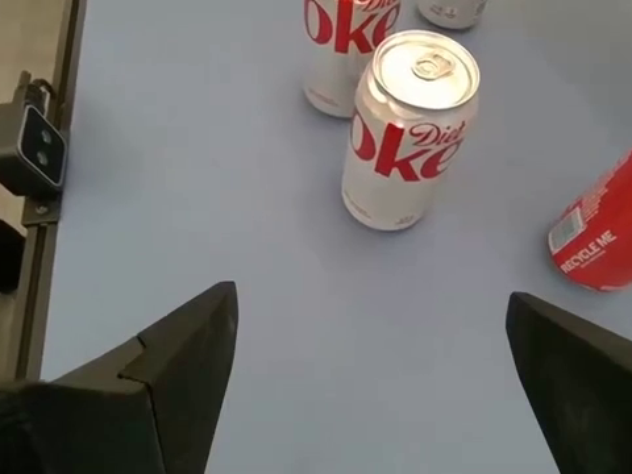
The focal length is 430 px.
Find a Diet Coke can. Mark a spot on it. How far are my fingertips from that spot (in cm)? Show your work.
Where the fingertips would meet: at (382, 312), depth: about 10.9 cm
Diet Coke can: at (419, 84), depth: about 20.8 cm
Forward = object depth - fingertip depth = 20.8 - 10.9 = 9.9 cm
Right of the fingertips: about 2.8 cm
Down from the fingertips: about -9.4 cm
Straight-line distance = sqrt(forward^2 + right^2 + down^2) = sqrt(9.9^2 + 2.8^2 + (-9.4)^2) = 13.9 cm
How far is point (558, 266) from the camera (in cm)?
29.2
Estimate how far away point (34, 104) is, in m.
0.295
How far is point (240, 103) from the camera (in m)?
0.348
